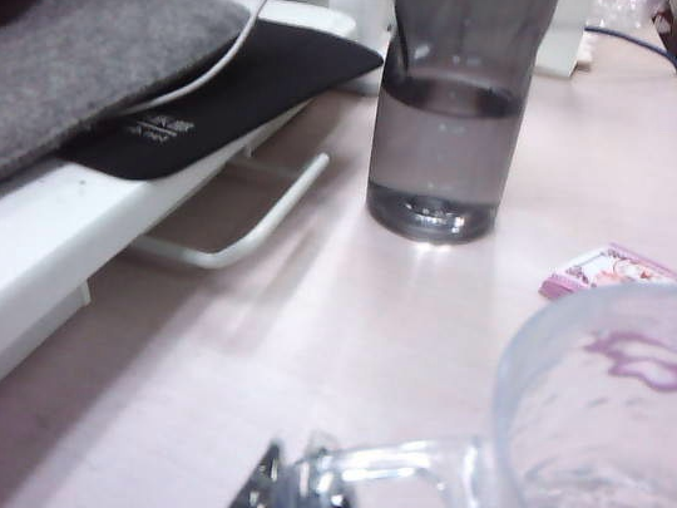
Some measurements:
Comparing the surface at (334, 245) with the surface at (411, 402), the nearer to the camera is the surface at (411, 402).
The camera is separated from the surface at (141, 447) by 180mm.
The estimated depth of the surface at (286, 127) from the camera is 385mm.
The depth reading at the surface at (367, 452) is 181mm.
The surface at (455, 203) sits 273mm from the camera.
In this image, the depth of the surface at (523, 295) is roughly 254mm.
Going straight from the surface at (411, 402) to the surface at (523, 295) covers 85mm.
